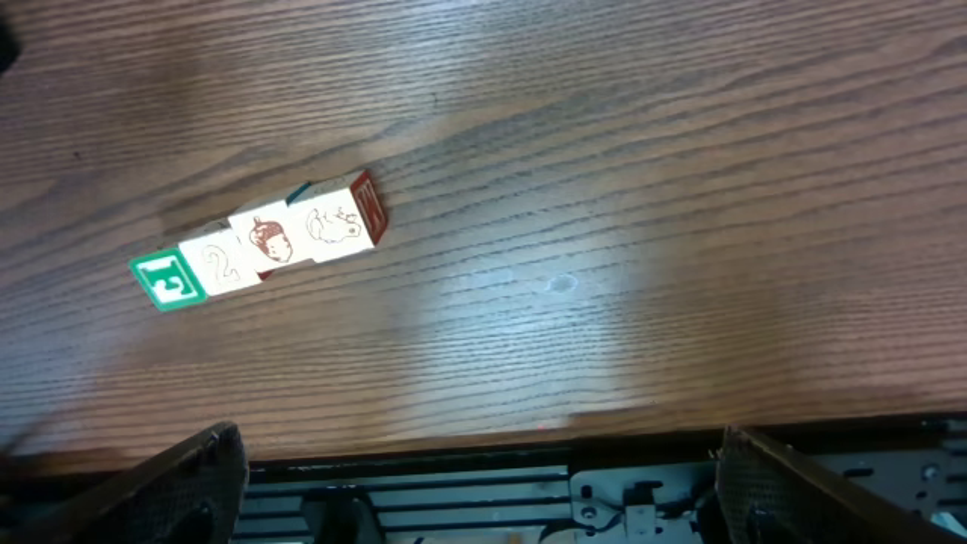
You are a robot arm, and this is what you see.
Q1. State the lateral offset of the green-edged block at (162, 272) with respect to the gripper tips. Use centimeters. Count right as positive.
A1. -15.3

Q2. How deep is the green-edged block at (162, 272) relative to the fingertips, in the gripper's pointing direction, in centimeters?
A2. 14.0

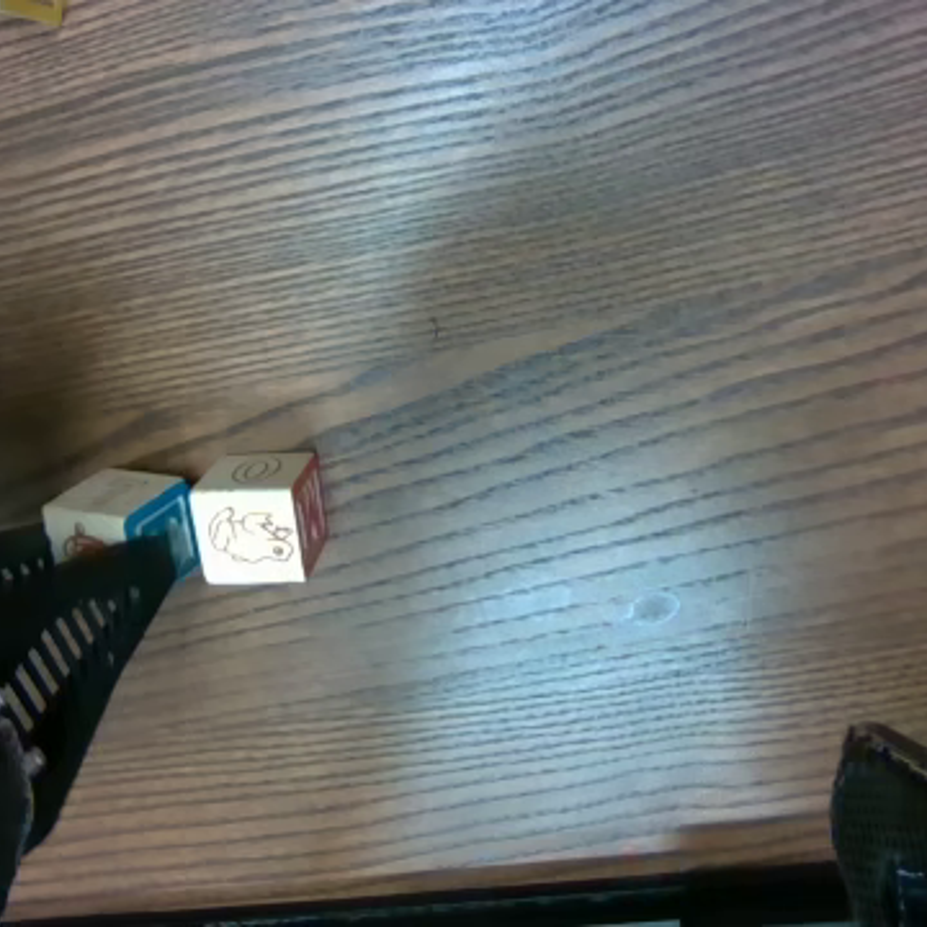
Q3. State the lateral offset of the pale block at (258, 493) with respect to the gripper tips. Use centimeters. Count right as positive.
A3. -4.7

Q4. How deep is the pale block at (258, 493) relative to the fingertips, in the gripper's pointing direction, in centimeters?
A4. 13.5

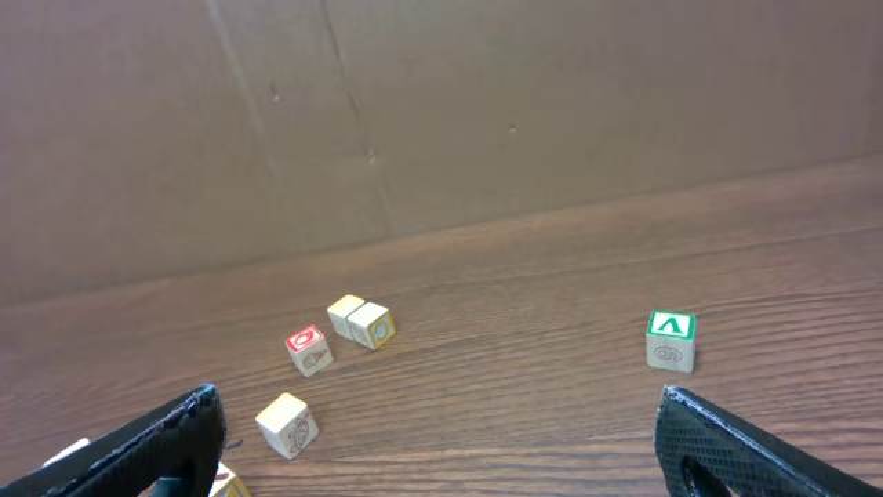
Q5. State the lateral offset of the pale block at (286, 423) with respect to the gripper tips. Use centimeters. Use signs: + is right.
A5. -11.1

Q6. How deep is the pale block at (286, 423) relative to the fingertips, in the gripper's pointing direction, in centimeters?
A6. 16.9

